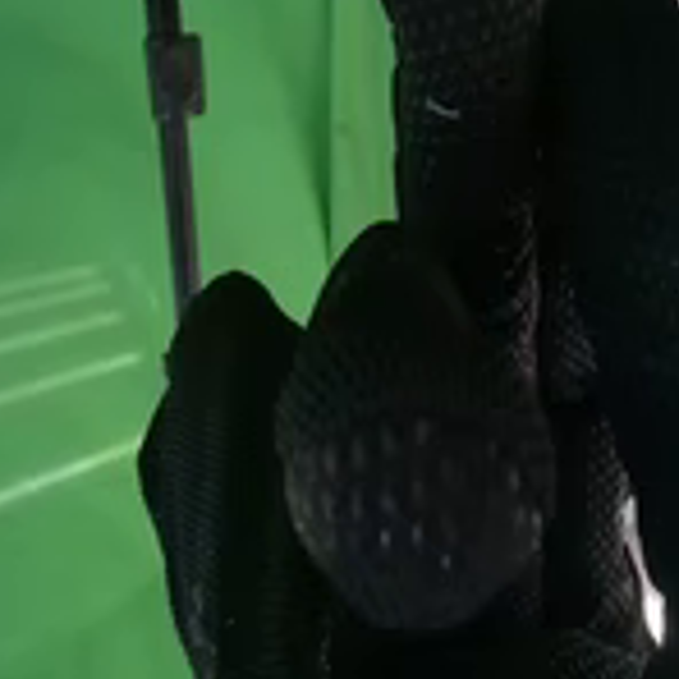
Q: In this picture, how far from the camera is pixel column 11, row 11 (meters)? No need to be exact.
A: 1.02 m
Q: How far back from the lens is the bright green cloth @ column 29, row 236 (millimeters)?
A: 1071 mm
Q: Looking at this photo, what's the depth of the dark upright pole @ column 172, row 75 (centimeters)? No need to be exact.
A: 36 cm
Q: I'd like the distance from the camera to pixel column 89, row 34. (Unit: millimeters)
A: 1074 mm
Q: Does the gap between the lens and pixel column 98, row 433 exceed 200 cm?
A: no
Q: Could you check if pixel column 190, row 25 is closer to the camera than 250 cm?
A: yes
